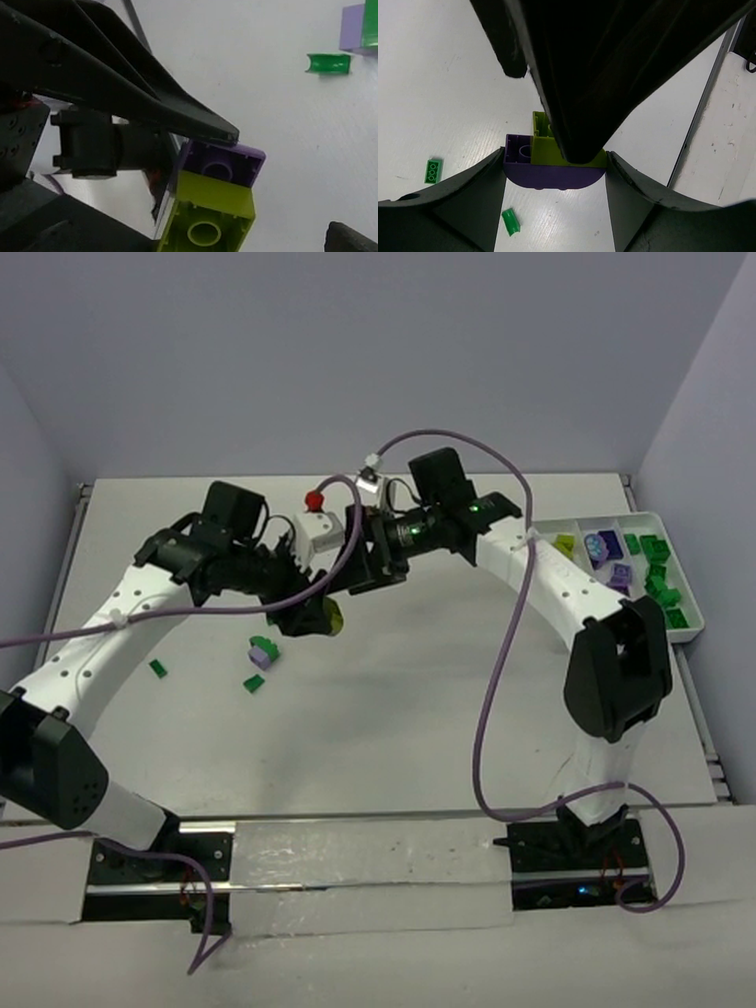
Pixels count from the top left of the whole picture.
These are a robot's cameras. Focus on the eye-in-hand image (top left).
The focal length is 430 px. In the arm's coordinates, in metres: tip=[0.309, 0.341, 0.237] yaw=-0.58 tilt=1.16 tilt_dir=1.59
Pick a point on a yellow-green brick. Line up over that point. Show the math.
Yellow-green brick: pixel (206, 225)
Where the gripper would land: (255, 224)
Gap right in the picture ≈ -0.024 m
Gap up in the picture ≈ -0.002 m
Picture right, in the arm's axes = (cos(yaw), sin(yaw)) = (cos(-0.58), sin(-0.58)) = (0.836, -0.548)
Picture up, in the arm's axes = (-sin(yaw), cos(yaw)) = (0.548, 0.836)
Move = gap right × picture right + gap up × picture up = -0.024 × (0.836, -0.548) + (-0.002) × (0.548, 0.836) = (-0.021, 0.011) m
New position = tip + move = (0.309, 0.341) + (-0.021, 0.011) = (0.288, 0.352) m
Distance to move = √((-0.021)² + 0.011²) = 0.024 m
Already lined up (within 0.02 m)? 0.024 ≥ 0.02, so no
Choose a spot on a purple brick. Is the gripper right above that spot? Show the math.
Purple brick: pixel (226, 162)
Where the gripper would land: (255, 224)
Gap right in the picture ≈ -0.013 m
Gap up in the picture ≈ 0.024 m
Picture right, in the arm's axes = (cos(yaw), sin(yaw)) = (cos(-0.58), sin(-0.58)) = (0.836, -0.548)
Picture up, in the arm's axes = (-sin(yaw), cos(yaw)) = (0.548, 0.836)
Move = gap right × picture right + gap up × picture up = -0.013 × (0.836, -0.548) + 0.024 × (0.548, 0.836) = (0.002, 0.027) m
New position = tip + move = (0.309, 0.341) + (0.002, 0.027) = (0.311, 0.368) m
Distance to move = √(0.002² + 0.027²) = 0.027 m
Lined up (within 0.02 m)? 0.027 ≥ 0.02, so no
